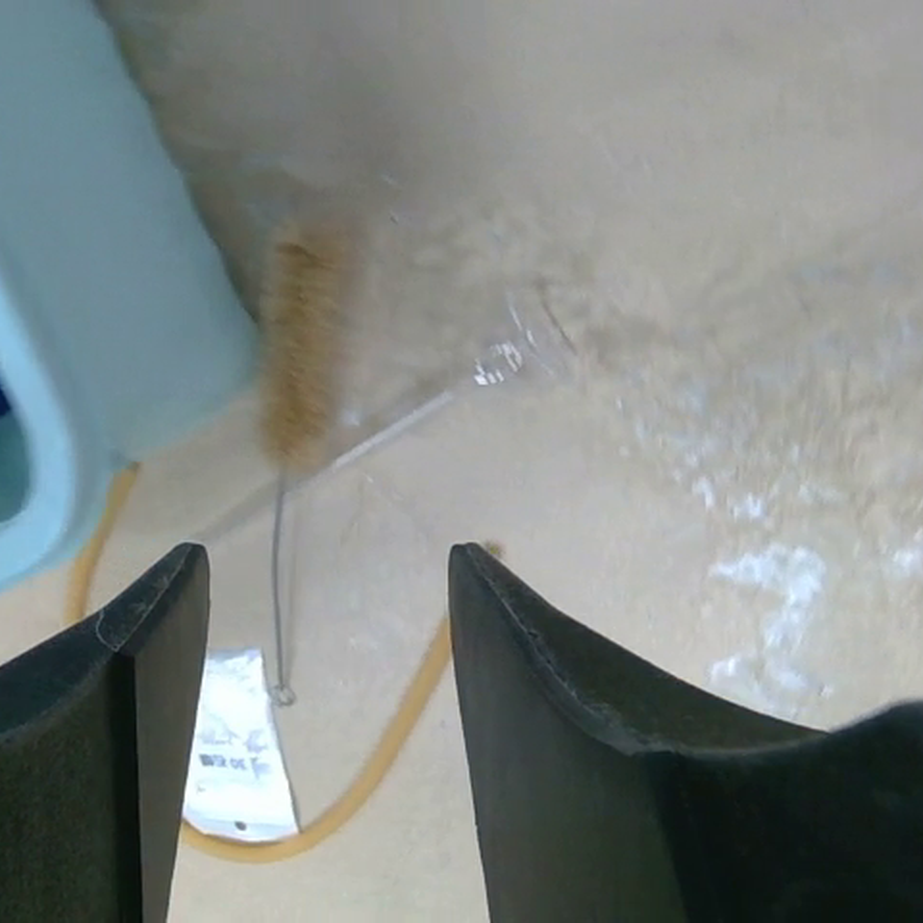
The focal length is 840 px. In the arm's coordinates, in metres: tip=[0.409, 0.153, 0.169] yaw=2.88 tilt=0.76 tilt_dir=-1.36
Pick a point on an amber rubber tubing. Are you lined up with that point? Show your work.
Amber rubber tubing: at (233, 850)
Where the gripper would land, going straight down: (512, 422)
Gap right in the image ~ -0.122 m
Gap up in the image ~ -0.214 m
Image right, in the arm's axes = (cos(yaw), sin(yaw)) = (cos(2.88), sin(2.88)) = (-0.966, 0.259)
Image up, in the arm's axes = (-sin(yaw), cos(yaw)) = (-0.259, -0.966)
Move = gap right * image right + gap up * image up = -0.122 * (-0.966, 0.259) + (-0.214) * (-0.259, -0.966) = (0.173, 0.175) m
New position = tip + move = (0.409, 0.153) + (0.173, 0.175) = (0.582, 0.328) m
Length of the move = sqrt(0.173**2 + 0.175**2) = 0.246 m
Lined up (within 0.02 m)? 0.246 >= 0.02, so no
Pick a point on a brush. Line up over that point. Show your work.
Brush: at (306, 245)
Where the gripper would land, going straight down: (512, 422)
Gap right in the image ~ -0.069 m
Gap up in the image ~ 0.059 m
Image right, in the arm's axes = (cos(yaw), sin(yaw)) = (cos(2.88), sin(2.88)) = (-0.966, 0.259)
Image up, in the arm's axes = (-sin(yaw), cos(yaw)) = (-0.259, -0.966)
Move = gap right * image right + gap up * image up = -0.069 * (-0.966, 0.259) + 0.059 * (-0.259, -0.966) = (0.051, -0.075) m
New position = tip + move = (0.409, 0.153) + (0.051, -0.075) = (0.460, 0.078) m
Length of the move = sqrt(0.051**2 + (-0.075)**2) = 0.091 m
Lined up to begin with (within 0.02 m)? 0.091 >= 0.02, so no
